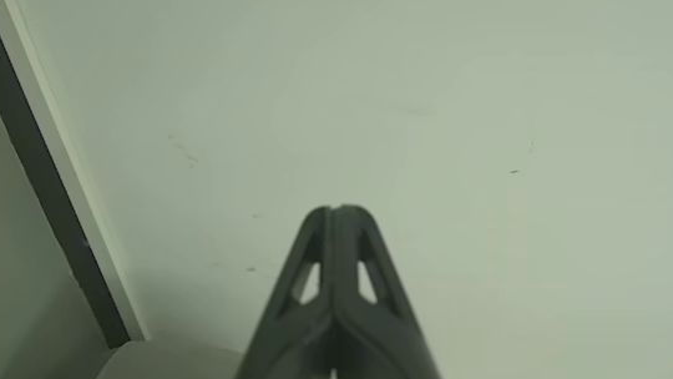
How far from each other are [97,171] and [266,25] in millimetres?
274

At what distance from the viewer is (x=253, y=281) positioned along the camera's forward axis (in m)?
0.779

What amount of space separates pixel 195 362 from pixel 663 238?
24.92 inches

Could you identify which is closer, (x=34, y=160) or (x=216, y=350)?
(x=34, y=160)

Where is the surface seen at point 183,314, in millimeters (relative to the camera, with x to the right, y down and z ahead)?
(-208, 172, 822)

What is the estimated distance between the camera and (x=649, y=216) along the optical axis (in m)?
0.682

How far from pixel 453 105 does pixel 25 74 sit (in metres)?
0.456

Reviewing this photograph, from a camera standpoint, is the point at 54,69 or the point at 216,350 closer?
the point at 54,69

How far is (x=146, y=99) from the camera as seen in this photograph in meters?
0.650

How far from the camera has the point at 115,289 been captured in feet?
2.633

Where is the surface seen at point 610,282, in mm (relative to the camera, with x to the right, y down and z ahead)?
(335, 114, 735)

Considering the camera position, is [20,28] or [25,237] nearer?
[20,28]

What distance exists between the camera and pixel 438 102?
632 mm

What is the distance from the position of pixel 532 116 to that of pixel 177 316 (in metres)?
0.526

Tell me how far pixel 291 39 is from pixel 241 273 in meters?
0.319

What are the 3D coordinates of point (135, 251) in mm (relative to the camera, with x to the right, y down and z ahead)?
(-255, 79, 766)

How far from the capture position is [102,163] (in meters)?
0.698

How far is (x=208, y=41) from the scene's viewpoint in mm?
612

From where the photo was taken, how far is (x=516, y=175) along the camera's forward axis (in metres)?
0.673

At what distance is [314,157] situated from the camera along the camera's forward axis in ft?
2.220

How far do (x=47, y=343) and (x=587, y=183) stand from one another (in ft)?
2.290
